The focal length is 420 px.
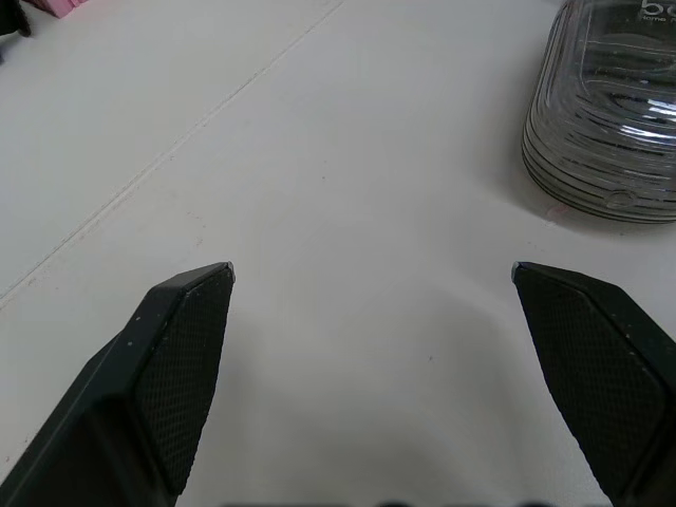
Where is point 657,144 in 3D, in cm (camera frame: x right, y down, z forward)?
(9.5, -3.2, 12.0)

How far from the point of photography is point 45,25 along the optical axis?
26.7 cm

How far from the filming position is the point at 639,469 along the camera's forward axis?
0.200 feet

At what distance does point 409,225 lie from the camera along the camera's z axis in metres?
0.146

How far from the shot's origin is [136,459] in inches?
2.41

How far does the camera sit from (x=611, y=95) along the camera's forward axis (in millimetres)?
128

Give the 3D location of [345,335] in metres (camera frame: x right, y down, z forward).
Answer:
(0.002, 0.025, 0.128)

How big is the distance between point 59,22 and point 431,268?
296 millimetres

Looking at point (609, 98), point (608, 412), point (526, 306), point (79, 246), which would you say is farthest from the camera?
point (79, 246)

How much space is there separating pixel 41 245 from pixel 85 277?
0.026m

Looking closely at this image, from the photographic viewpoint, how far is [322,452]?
0.354 ft

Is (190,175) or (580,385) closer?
(580,385)

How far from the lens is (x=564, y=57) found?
0.446 feet

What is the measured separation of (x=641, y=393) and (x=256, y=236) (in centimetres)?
12.5

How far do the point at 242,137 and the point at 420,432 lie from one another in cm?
14.1

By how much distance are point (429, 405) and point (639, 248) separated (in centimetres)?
8.9

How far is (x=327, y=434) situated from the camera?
0.365 feet

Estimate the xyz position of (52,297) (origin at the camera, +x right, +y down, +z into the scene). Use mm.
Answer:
(-108, 17, 154)

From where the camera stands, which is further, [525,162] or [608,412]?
[525,162]

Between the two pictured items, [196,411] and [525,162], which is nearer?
[196,411]

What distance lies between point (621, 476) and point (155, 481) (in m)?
0.074

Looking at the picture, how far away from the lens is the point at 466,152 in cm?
16.0

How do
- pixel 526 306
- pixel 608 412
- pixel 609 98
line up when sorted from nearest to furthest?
1. pixel 608 412
2. pixel 526 306
3. pixel 609 98
